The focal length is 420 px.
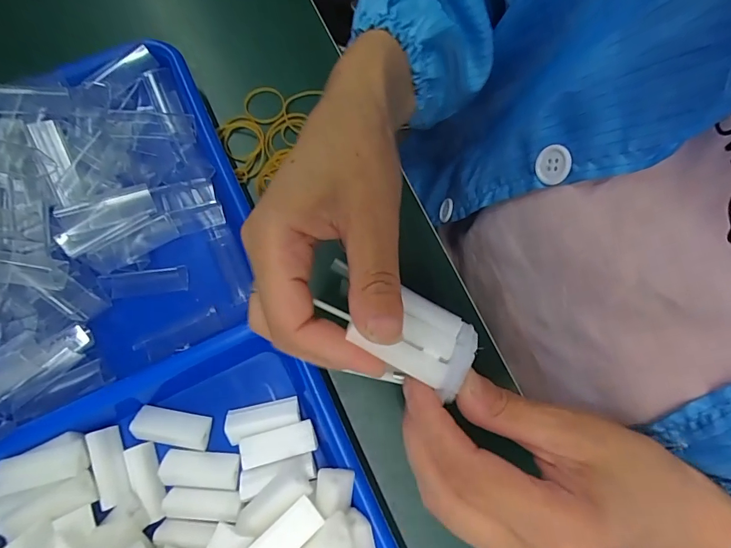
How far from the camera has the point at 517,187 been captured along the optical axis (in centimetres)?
24.6

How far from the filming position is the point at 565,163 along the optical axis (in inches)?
8.40

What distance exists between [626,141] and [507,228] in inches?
3.51

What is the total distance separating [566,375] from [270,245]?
0.670 feet

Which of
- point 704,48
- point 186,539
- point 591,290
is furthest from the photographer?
point 186,539

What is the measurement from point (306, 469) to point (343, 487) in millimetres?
34

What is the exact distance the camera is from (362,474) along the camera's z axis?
246 millimetres

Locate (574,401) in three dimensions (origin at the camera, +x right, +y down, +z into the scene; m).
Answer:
(0.130, 0.079, 0.260)

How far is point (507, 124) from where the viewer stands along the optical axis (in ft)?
0.885

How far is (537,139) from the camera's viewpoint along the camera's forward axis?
226 mm

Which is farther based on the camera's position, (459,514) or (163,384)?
(163,384)

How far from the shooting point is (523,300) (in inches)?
11.05

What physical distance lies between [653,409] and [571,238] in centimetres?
9.4

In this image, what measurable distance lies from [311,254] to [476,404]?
94 mm

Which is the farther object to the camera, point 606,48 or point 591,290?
point 591,290

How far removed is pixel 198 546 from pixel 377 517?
0.105m

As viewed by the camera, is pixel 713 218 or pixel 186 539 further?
pixel 186 539

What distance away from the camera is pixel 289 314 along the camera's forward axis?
16.4cm

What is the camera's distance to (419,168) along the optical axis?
42.1 cm

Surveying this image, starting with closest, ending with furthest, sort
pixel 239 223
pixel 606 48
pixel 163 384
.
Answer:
pixel 606 48
pixel 163 384
pixel 239 223

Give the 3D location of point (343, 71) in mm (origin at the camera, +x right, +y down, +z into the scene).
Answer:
(-10, -92, 192)

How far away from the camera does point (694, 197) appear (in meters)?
0.176

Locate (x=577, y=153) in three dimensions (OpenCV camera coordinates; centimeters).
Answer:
(10.5, -6.0, 20.8)
